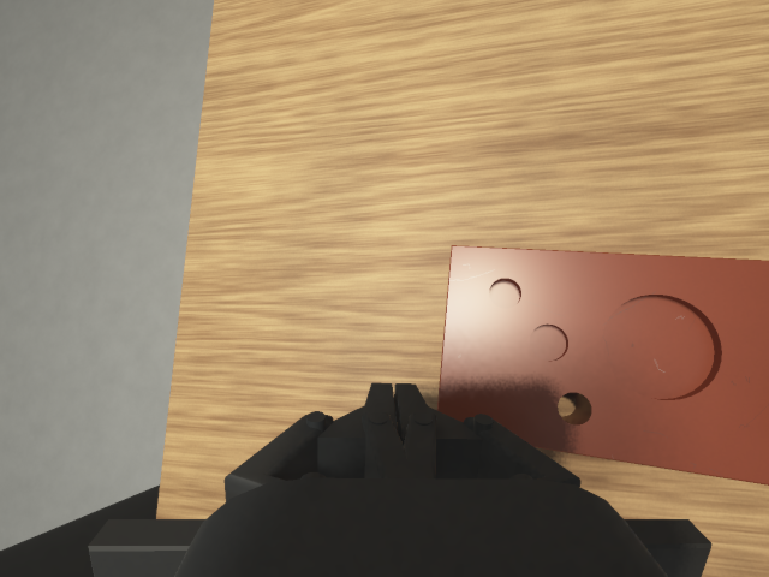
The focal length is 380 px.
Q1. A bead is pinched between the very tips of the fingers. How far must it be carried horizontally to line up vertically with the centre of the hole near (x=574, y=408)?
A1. roughly 6cm

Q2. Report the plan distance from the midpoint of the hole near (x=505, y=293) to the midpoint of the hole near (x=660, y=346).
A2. roughly 6cm

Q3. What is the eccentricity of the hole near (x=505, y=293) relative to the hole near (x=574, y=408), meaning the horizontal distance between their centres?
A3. roughly 5cm

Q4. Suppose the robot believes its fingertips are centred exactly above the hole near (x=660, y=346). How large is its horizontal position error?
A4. roughly 9cm

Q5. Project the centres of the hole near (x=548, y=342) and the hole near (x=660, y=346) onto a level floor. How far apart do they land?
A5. roughly 4cm

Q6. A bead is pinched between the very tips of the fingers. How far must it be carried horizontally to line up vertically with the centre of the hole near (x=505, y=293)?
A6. roughly 5cm

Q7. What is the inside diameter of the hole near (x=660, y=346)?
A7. roughly 4cm

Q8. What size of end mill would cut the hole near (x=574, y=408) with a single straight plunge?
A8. roughly 1cm

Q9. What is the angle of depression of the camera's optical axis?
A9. roughly 74 degrees

